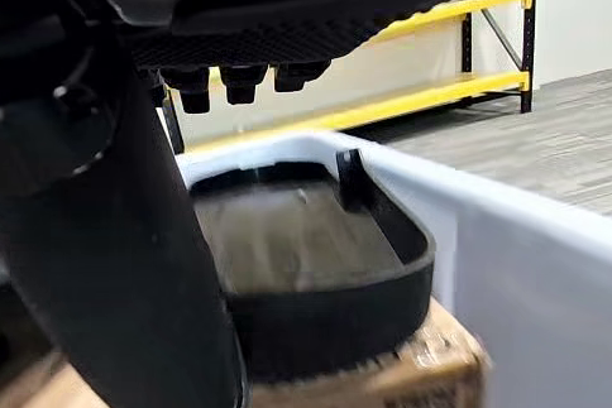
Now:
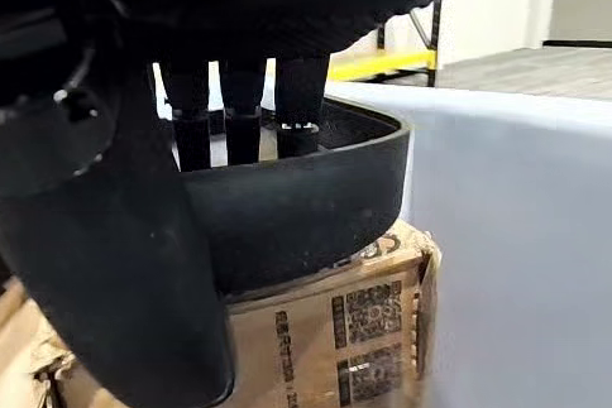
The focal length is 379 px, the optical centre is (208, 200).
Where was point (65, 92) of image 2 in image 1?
on the gripper
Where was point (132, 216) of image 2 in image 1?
on the gripper
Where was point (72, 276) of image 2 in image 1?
on the gripper
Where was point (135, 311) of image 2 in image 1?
on the gripper
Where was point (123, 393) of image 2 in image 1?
on the gripper
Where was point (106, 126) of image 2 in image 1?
on the gripper
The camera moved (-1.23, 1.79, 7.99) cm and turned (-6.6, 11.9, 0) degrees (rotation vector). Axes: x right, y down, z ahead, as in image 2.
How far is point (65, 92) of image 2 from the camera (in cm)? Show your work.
Match in image 1: it moves with the camera, so can't triangulate
Depth by eye ≈ 5.1 cm
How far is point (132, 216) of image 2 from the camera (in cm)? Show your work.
Match in image 1: it moves with the camera, so can't triangulate
Depth by eye ≈ 6.2 cm
